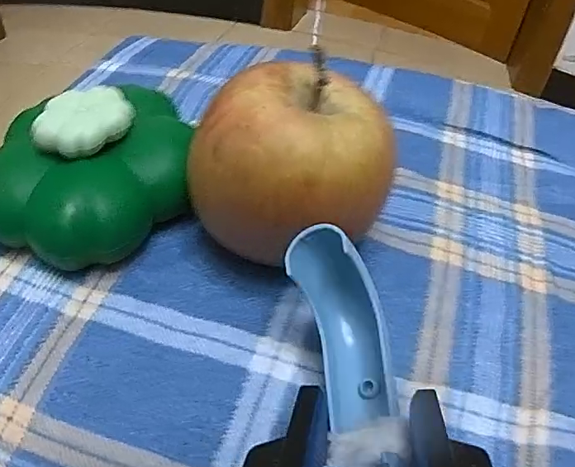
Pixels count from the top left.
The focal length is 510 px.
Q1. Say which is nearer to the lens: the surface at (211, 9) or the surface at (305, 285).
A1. surface at (305, 285)

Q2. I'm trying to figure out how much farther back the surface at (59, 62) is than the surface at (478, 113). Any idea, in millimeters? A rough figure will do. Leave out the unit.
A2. 1160

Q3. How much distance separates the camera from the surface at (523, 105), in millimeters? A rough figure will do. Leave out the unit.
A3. 272

